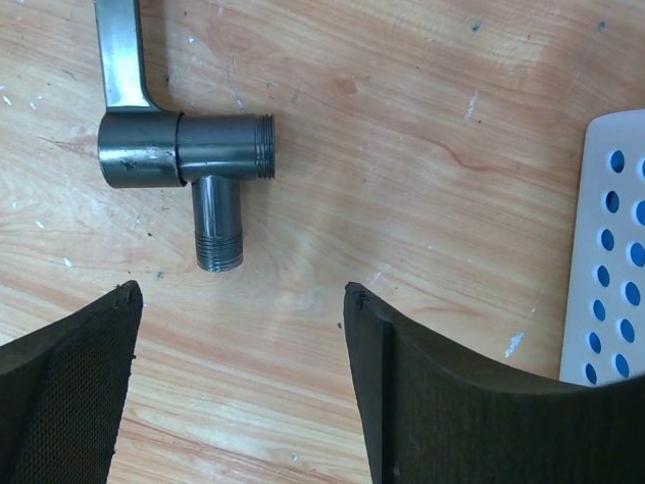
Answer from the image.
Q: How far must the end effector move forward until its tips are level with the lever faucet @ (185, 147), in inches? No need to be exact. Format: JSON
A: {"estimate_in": 2}
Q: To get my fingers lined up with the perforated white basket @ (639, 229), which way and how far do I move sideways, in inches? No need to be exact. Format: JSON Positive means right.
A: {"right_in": 5}
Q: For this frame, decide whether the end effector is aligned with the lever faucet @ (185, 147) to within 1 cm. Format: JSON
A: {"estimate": false}
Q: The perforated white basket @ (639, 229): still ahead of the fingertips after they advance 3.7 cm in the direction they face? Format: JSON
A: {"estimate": false}
